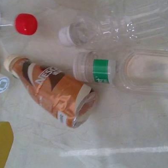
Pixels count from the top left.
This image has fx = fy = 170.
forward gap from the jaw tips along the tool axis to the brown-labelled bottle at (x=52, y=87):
11 cm
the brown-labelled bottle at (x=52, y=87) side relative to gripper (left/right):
left
